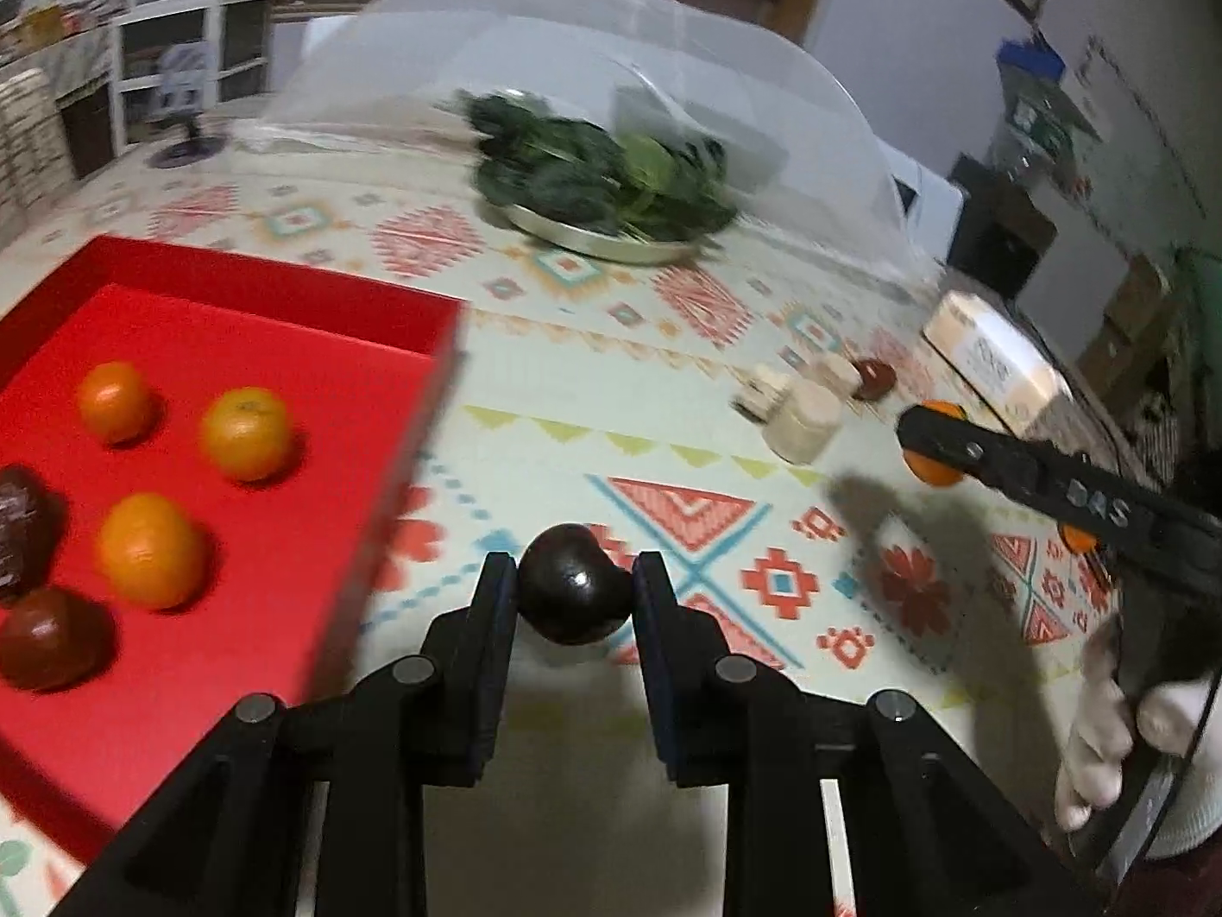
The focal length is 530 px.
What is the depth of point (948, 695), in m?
0.170
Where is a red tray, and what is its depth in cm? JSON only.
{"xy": [249, 279], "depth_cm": 20.7}
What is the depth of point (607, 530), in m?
0.195
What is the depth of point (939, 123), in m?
1.152
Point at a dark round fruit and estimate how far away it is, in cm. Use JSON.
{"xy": [575, 594], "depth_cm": 11.0}
